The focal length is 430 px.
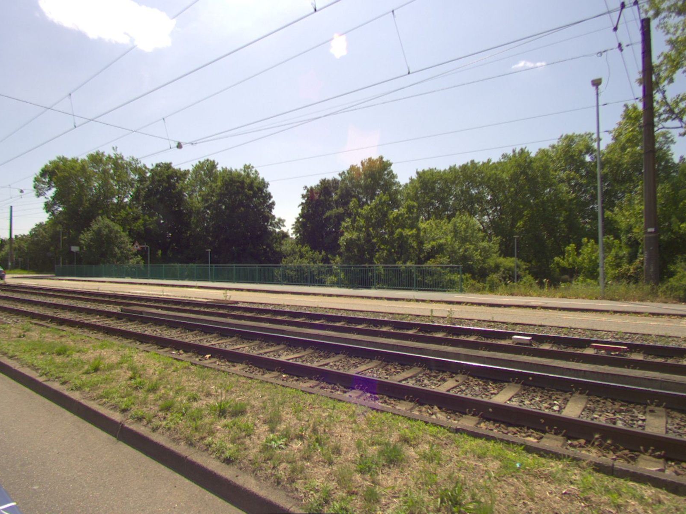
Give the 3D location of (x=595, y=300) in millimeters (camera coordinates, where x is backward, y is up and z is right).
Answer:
(-17148, -1616, 9604)

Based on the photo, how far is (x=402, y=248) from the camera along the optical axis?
2718 cm

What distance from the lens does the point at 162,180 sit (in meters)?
62.2

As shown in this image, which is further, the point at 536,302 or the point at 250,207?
the point at 250,207

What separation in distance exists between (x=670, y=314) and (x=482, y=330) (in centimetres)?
868

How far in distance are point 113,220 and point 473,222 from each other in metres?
46.0

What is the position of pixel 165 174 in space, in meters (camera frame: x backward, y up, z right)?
(-63.68, 12.37, -27.28)

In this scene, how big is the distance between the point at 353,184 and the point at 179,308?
56437 mm

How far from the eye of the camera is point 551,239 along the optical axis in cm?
6910

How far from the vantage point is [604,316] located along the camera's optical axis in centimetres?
1294

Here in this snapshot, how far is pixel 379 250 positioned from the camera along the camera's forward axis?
25.7 metres

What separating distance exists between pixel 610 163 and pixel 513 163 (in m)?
17.7

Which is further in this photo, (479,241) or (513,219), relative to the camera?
(513,219)

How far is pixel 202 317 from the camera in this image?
10451mm

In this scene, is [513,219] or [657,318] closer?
[657,318]

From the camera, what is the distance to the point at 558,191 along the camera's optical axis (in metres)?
70.2

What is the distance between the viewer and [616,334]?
337 inches

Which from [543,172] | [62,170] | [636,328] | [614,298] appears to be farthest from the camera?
[543,172]

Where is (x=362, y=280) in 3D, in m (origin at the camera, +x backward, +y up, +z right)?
(-26.98, -1.46, 1.17)

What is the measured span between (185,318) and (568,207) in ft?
223

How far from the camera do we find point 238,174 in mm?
59166

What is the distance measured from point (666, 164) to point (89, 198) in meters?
91.9

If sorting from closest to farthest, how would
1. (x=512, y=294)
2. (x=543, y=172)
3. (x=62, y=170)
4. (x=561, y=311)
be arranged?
(x=561, y=311)
(x=512, y=294)
(x=62, y=170)
(x=543, y=172)
